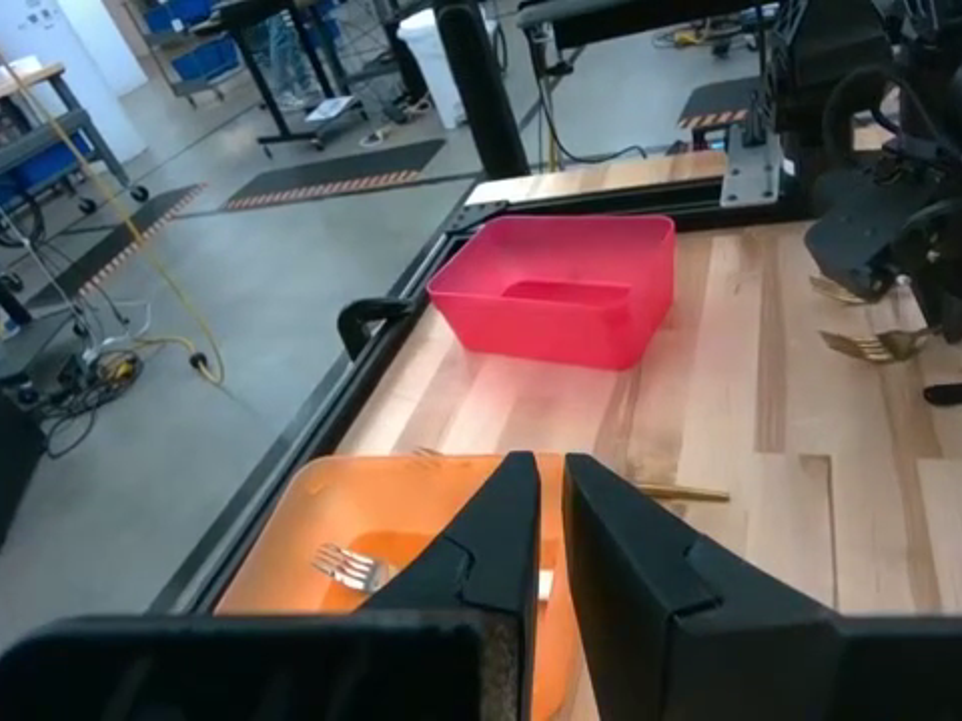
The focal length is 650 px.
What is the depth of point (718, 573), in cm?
6.5
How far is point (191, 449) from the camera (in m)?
2.163
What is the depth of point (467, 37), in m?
1.785
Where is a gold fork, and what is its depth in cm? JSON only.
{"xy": [892, 347], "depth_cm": 43.6}
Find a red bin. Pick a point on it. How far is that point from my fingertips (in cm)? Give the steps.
Where the fingertips would meet: at (551, 479), depth ~ 11.0 cm
Red bin: at (550, 263), depth ~ 61.4 cm
Forward = object depth - fingertip depth = 61.4 - 11.0 = 50.4 cm
Right of the fingertips ~ 4.6 cm
Down from the fingertips ~ -11.6 cm
Distance = sqrt(forward**2 + right**2 + down**2) = sqrt(50.4**2 + 4.6**2 + (-11.6)**2) = 51.9 cm
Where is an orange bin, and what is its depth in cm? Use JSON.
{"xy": [367, 503], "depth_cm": 43.3}
